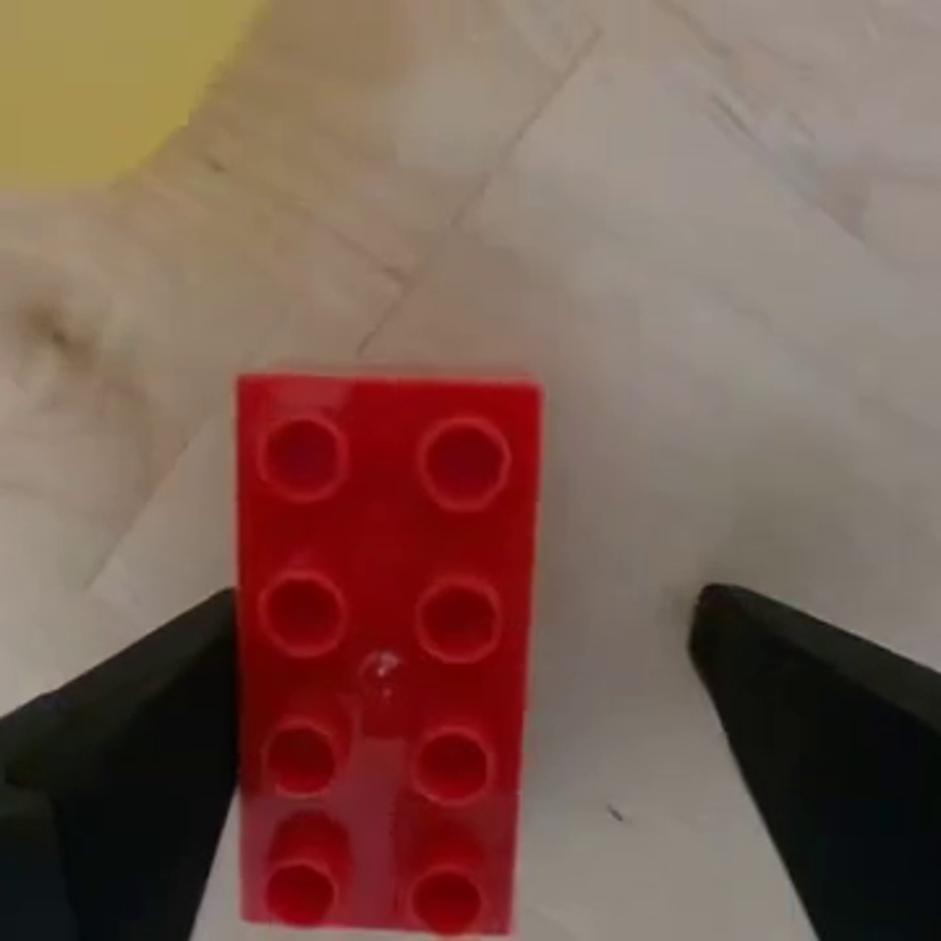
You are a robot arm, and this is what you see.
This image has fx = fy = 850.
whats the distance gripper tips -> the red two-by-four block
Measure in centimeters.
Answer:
2.2 cm
